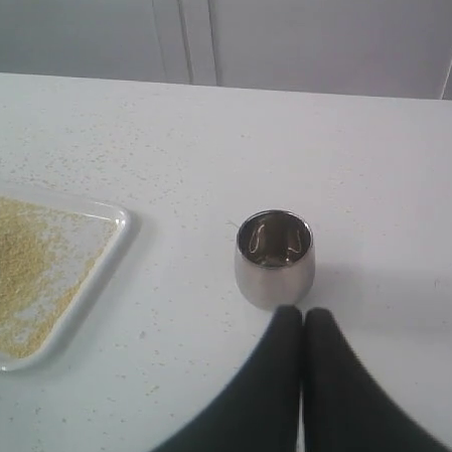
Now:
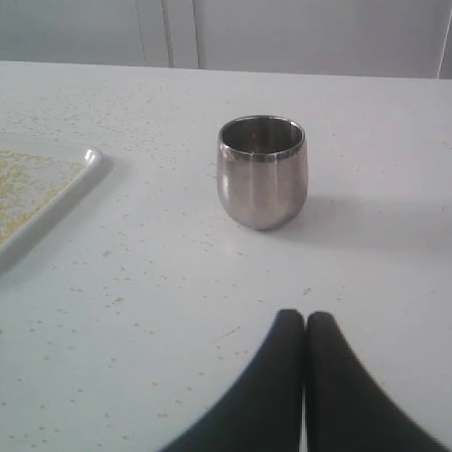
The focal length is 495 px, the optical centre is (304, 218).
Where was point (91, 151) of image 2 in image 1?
[122, 213]
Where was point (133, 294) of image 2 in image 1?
[167, 381]
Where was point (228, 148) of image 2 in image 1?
[243, 258]
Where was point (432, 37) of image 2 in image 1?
[451, 17]
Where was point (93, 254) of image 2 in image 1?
[131, 335]
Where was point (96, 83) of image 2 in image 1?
[117, 108]
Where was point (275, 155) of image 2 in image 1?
[285, 267]
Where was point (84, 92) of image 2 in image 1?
[106, 122]
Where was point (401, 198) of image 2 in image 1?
[399, 269]
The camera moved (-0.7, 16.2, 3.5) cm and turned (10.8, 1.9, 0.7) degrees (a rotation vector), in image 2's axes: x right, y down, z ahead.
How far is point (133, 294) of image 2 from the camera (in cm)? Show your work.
Same point in image 1: (167, 381)
Lens distortion: small
With the camera's turn undone = (167, 381) rotated by (-10.8, -1.9, -0.7) degrees = (139, 497)
Disparity in y = 497 − 294 = 203 px
Pixels from centre = 497 − 218 = 279 px
Depth = (focal length × move down − pixels from centre × move ahead) / disparity = (495 × 16.2 − 279 × 3.5) / 203 = (8019 − 976.5) / 203 = 7042.5 / 203 = 34.7 cm
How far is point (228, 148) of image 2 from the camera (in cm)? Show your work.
Same point in image 1: (243, 258)
Lens distortion: small
With the camera's turn undone = (243, 258) rotated by (-10.8, -1.9, -0.7) degrees = (225, 356)
Disparity in y = 356 − 148 = 208 px
Pixels from centre = 356 − 218 = 138 px
Depth = (focal length × move down − pixels from centre × move ahead) / disparity = (495 × 16.2 − 138 × 3.5) / 208 = (8019 − 483) / 208 = 7536 / 208 = 36.2 cm
